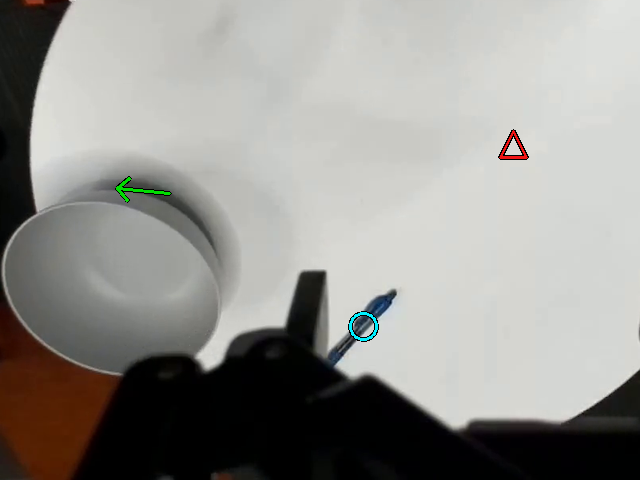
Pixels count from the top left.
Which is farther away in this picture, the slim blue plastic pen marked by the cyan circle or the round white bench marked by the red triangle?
the slim blue plastic pen
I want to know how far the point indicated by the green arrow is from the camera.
514 mm
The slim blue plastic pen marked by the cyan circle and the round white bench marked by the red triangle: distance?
220 mm
